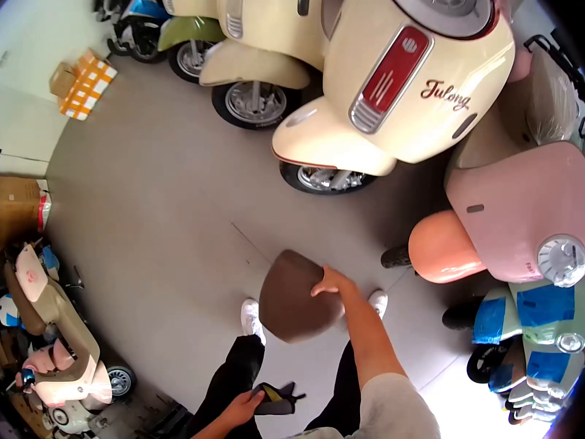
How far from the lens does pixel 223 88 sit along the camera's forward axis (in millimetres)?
802

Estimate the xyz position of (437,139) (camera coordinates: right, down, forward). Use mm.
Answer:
(353, -191, 436)

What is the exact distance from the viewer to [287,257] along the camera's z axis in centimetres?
74.8

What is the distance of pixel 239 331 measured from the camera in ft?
3.706

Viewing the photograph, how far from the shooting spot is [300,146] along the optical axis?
0.626 metres

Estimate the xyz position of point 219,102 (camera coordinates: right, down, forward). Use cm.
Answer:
(-30.9, -51.9, 85.9)

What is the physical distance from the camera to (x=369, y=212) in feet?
3.258

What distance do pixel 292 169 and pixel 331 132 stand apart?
267 millimetres

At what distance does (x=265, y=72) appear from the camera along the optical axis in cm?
65.5

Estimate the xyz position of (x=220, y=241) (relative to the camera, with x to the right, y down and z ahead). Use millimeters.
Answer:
(-371, 111, 1114)

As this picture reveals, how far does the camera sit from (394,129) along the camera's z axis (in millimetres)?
459

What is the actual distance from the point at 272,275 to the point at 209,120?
930mm

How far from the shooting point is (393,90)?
13.17 inches

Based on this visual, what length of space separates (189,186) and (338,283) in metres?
0.930

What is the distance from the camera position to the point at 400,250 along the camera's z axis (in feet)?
2.412

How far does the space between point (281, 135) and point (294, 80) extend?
0.276m
